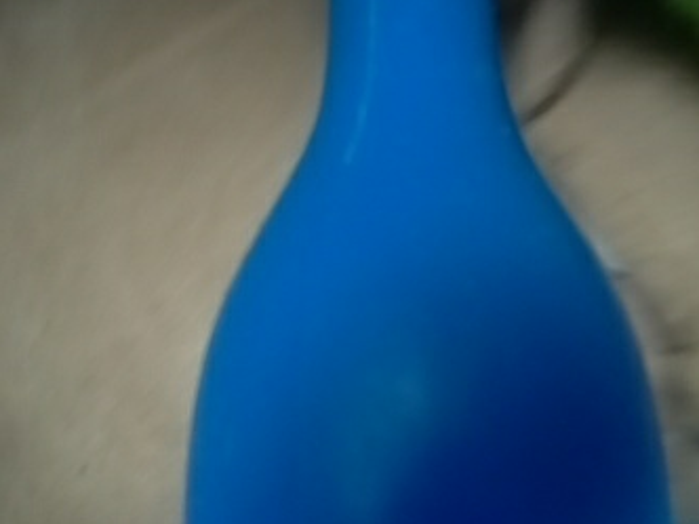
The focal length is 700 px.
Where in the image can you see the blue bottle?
(422,455)

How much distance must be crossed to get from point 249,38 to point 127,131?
17mm

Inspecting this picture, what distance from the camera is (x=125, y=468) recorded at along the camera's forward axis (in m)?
0.071

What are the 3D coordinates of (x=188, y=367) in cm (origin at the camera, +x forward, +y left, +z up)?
(7.3, 1.7, -1.1)

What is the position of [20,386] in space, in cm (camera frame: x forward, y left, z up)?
(7.4, 3.5, -1.3)

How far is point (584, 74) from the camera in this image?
77 millimetres

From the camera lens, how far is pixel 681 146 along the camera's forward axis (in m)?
0.074

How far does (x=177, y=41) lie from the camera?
0.081 metres

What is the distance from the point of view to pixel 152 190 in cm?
7.8

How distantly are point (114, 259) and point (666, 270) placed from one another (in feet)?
0.193

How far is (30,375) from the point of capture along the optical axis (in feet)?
0.243

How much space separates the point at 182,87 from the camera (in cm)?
8.0

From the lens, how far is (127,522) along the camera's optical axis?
0.229 ft
